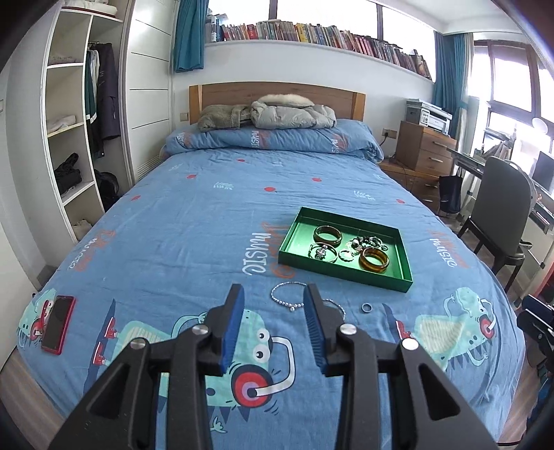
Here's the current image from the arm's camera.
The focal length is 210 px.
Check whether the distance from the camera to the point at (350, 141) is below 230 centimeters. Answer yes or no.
yes
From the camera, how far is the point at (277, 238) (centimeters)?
I'd say 53.0 centimeters.
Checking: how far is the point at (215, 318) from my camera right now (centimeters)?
The camera is 8.7 centimeters from the point at (215, 318).
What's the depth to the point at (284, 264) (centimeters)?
Roughly 45.1 centimeters from the viewpoint.
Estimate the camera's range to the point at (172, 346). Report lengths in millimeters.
Close to 72 millimeters.
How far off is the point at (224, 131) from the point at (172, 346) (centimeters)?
Around 144.4 centimeters, point to point.
